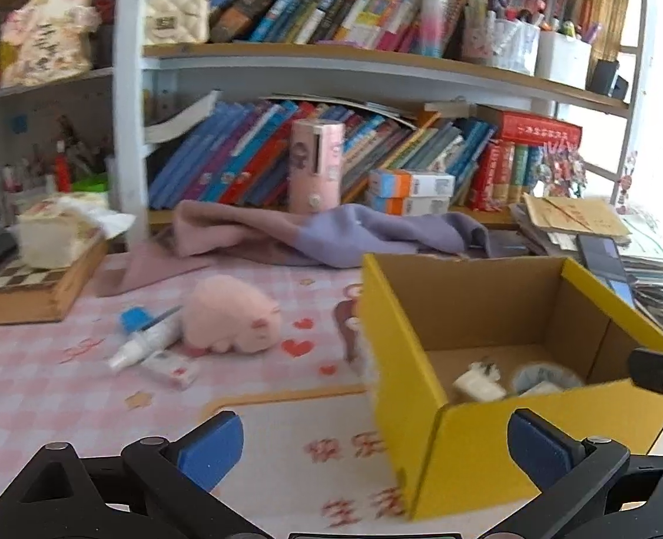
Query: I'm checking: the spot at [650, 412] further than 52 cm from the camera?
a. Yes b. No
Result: b
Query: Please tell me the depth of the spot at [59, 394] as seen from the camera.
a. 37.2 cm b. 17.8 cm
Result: a
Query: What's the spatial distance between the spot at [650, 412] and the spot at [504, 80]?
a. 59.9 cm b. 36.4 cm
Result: a
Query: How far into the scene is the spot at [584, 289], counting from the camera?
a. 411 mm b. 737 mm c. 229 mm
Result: a
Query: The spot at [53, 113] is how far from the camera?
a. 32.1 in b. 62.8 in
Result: a
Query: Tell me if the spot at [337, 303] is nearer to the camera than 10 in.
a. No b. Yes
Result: a
